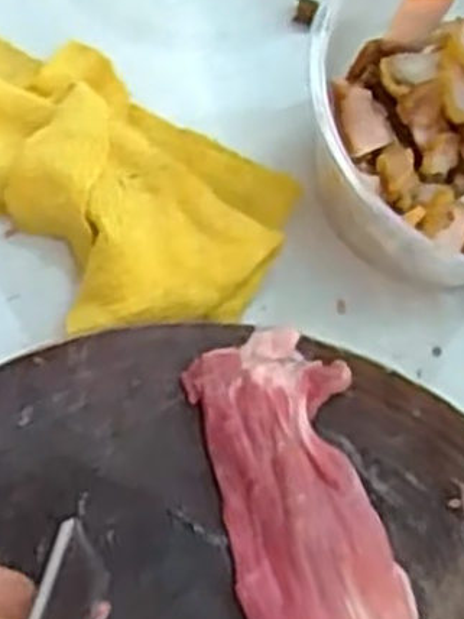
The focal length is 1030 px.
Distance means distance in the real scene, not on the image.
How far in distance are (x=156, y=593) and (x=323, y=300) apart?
0.523 feet

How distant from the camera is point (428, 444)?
462 millimetres

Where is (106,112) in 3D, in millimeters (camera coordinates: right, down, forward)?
(-60, -94, 484)

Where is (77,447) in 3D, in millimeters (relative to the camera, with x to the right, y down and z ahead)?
(-66, 57, 443)

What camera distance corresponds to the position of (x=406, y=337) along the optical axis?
1.672 ft

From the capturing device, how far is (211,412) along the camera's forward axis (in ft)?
1.444

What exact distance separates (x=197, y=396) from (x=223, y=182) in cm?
12.2

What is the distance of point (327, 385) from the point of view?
45.6 centimetres

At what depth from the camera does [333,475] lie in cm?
44.6

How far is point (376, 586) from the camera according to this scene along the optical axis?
439 mm

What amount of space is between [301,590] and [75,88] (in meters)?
0.245

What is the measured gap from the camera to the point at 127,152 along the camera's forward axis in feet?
1.583

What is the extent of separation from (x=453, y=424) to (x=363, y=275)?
0.284 feet

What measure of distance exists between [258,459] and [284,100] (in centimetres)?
19.6

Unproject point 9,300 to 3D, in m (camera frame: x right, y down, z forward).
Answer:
(-0.107, -0.004, 0.495)

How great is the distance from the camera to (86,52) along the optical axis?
521 millimetres

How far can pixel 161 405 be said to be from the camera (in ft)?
1.475

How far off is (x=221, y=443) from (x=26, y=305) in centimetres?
12.3
